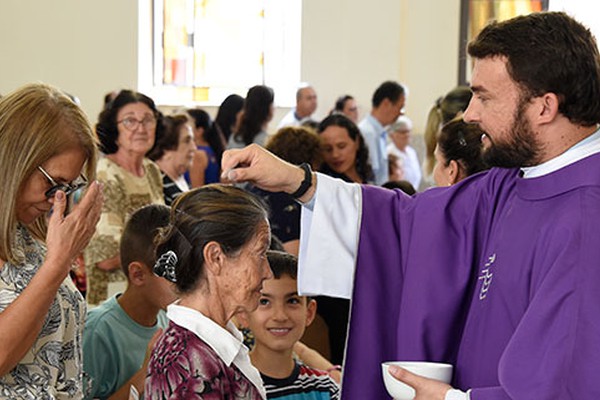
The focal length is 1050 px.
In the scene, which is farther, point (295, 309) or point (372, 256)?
point (295, 309)

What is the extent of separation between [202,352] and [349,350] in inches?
21.7

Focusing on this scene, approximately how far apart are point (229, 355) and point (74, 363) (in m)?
0.42

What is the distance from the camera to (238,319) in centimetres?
346

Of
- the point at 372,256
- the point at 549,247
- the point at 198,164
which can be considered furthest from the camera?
the point at 198,164

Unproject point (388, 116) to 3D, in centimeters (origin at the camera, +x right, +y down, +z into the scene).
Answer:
(73, -69, 859)

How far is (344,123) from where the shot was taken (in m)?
5.57

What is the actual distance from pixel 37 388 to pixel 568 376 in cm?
113

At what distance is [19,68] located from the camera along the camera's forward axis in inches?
407

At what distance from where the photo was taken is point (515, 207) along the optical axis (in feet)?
7.94

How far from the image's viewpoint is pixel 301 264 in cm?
274

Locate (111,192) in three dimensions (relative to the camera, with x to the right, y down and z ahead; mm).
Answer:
(-874, -35, 4852)

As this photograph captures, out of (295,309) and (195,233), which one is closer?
(195,233)

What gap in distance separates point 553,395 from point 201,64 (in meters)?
10.6

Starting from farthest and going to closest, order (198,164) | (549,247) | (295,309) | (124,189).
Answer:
(198,164) > (124,189) > (295,309) > (549,247)

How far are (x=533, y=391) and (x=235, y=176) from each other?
0.83m

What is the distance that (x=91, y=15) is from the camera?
1065cm

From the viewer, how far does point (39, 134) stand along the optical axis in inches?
91.0

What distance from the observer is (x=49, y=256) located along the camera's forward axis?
2252 mm

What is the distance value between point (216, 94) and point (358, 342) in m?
9.89

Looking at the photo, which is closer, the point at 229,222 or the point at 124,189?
the point at 229,222

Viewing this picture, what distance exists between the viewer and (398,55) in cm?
1149

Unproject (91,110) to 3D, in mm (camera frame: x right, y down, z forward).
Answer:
(-2112, -906, 10602)
